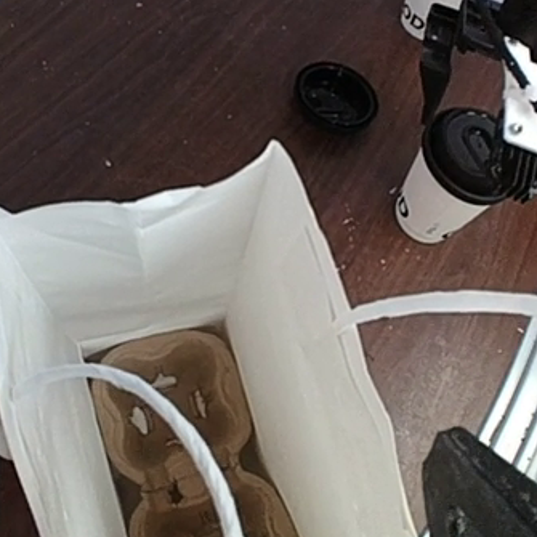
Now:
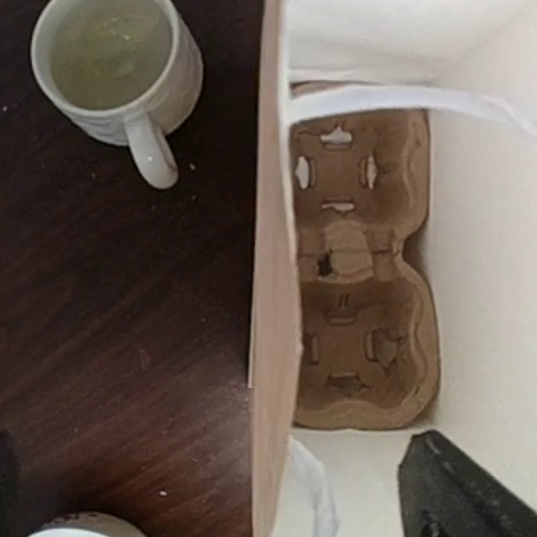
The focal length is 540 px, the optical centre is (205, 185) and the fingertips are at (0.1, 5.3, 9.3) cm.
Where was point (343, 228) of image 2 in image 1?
[181, 458]
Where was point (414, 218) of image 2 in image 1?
[241, 433]
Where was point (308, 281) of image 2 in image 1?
[163, 511]
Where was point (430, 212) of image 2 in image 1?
[254, 423]
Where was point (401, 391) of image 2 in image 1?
out of view
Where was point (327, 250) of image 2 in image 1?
[173, 481]
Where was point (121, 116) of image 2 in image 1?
out of view
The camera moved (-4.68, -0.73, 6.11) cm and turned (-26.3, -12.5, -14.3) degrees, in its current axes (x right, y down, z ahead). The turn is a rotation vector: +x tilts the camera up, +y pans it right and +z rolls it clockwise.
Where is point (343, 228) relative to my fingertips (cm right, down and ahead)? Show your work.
Match in image 1: (181, 458)
Lens distortion: too large to triangulate
Depth ≈ 32.9 cm
Right of the camera ≈ 8.7 cm
Down from the camera ≈ 2.7 cm
Offset = (right, down, depth) - fingertips = (8.7, 2.7, 32.9) - (0.1, 5.3, 9.3) = (8.6, -2.6, 23.6) cm
Between the fingers? no
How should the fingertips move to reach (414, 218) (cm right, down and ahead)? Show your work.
Match in image 1: (241, 433)
Lens distortion: too large to triangulate
Depth ≈ 31.8 cm
Right of the camera ≈ 13.0 cm
Down from the camera ≈ 2.1 cm
Offset = (right, down, depth) - fingertips = (13.0, 2.1, 31.8) - (0.1, 5.3, 9.3) = (12.9, -3.2, 22.5) cm
Between the fingers? no
